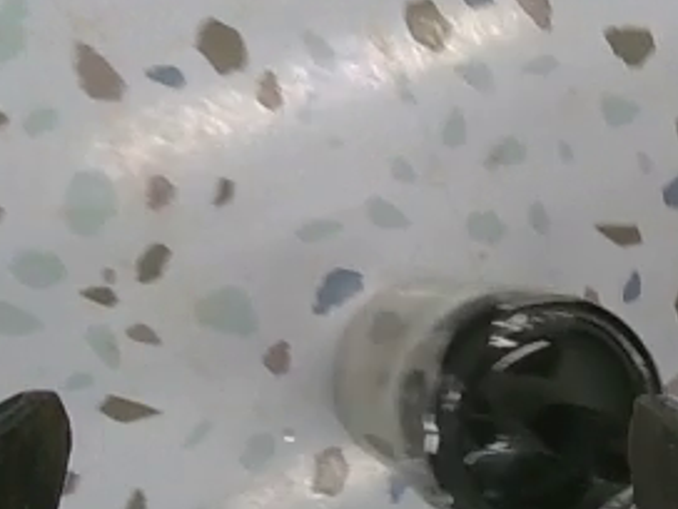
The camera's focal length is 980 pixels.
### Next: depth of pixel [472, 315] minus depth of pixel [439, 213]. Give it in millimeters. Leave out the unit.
-105

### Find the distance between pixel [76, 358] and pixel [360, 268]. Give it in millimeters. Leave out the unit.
96

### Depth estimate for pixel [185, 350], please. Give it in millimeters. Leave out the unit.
319

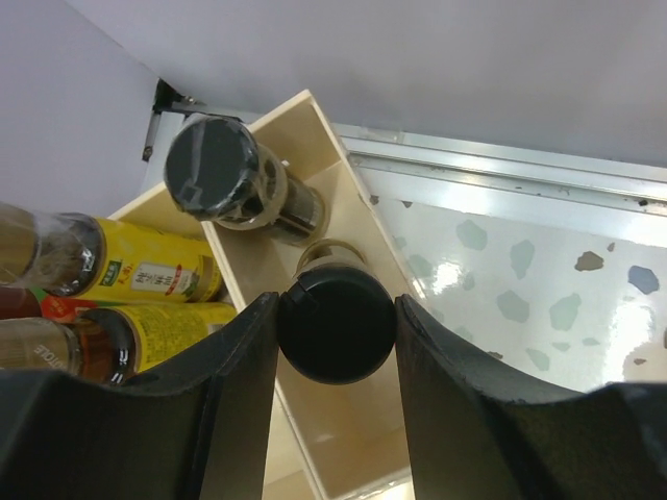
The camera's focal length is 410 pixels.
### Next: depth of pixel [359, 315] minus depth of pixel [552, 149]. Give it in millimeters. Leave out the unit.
-125

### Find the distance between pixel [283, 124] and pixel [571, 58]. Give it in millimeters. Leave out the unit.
132

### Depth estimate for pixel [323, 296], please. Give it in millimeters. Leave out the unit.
130

